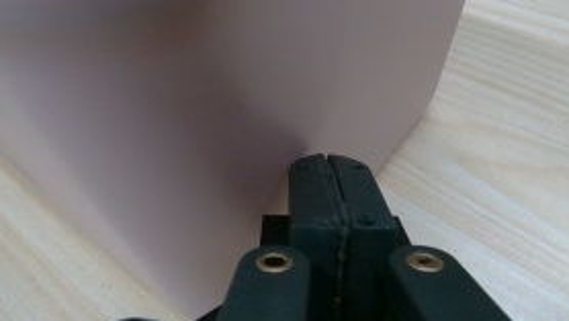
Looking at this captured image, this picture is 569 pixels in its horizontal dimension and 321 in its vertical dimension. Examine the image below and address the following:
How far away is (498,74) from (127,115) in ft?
0.666

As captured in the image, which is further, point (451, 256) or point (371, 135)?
point (371, 135)

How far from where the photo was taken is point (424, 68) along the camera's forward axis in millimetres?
166

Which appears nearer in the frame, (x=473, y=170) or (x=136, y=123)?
(x=136, y=123)

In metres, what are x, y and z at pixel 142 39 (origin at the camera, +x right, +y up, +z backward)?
(-0.019, 0.016, -0.060)

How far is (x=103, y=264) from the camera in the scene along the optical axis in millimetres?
164

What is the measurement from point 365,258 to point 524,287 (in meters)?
0.107

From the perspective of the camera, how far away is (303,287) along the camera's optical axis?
0.065 m

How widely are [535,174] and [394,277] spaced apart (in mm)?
143

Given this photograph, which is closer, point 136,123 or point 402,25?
point 136,123

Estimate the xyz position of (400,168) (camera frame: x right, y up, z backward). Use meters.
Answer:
(0.049, -0.004, -0.187)

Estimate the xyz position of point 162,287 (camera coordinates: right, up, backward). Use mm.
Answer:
(-36, -38, -132)

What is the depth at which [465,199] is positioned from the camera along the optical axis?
17.6 cm

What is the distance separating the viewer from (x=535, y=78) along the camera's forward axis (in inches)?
8.54

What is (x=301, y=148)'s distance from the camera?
10.7cm

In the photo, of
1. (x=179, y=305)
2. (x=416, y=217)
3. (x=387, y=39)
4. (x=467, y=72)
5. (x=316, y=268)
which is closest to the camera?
(x=316, y=268)

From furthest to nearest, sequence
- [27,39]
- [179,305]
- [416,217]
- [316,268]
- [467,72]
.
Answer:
[467,72]
[416,217]
[179,305]
[316,268]
[27,39]

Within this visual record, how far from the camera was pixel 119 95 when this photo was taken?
2.56 inches

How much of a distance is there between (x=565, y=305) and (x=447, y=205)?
0.051m

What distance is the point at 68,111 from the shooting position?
6.5cm

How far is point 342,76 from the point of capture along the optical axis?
9.9 cm

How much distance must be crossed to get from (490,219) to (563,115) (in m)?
0.072

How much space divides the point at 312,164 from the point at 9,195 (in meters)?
0.147
